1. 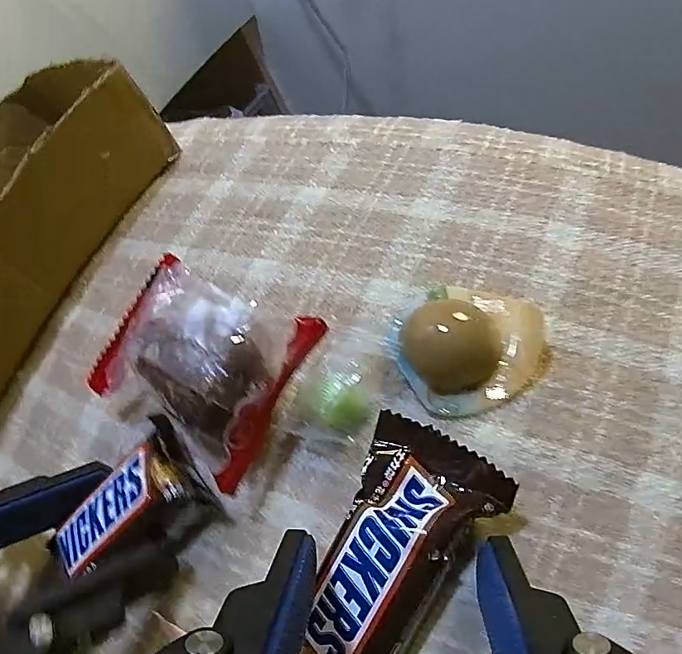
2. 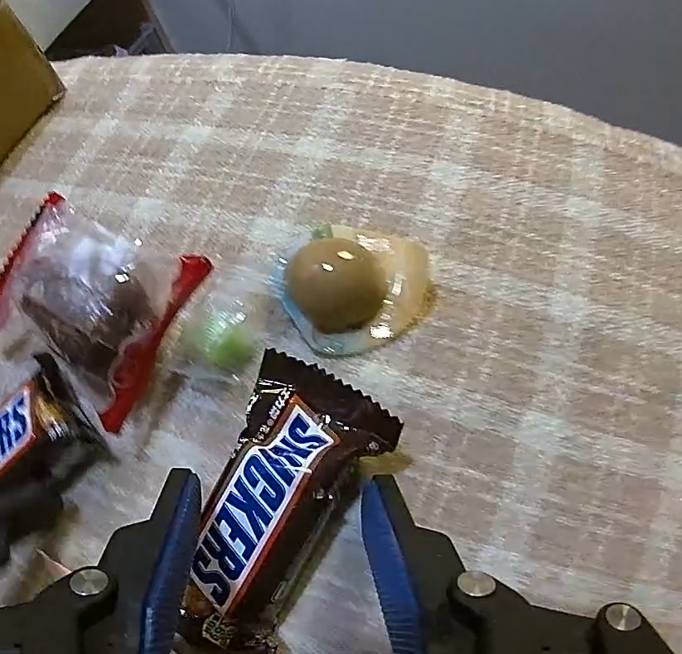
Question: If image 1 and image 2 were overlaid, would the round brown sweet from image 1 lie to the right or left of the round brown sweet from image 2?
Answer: right

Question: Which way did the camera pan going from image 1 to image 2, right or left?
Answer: right

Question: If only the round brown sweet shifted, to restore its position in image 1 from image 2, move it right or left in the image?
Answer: right

